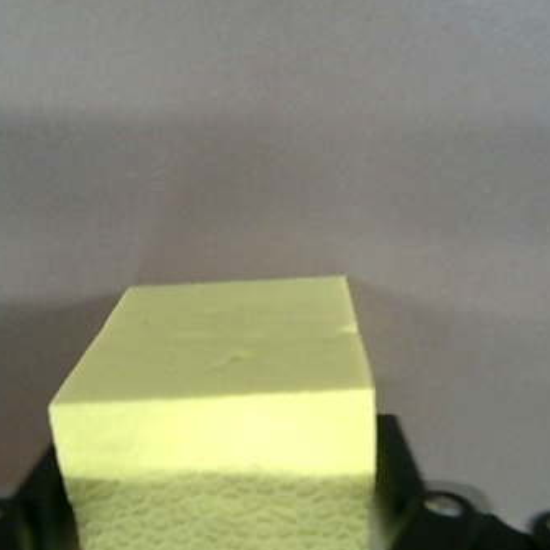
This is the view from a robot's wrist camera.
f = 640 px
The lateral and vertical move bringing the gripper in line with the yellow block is 0 inches left and 1 inch up.
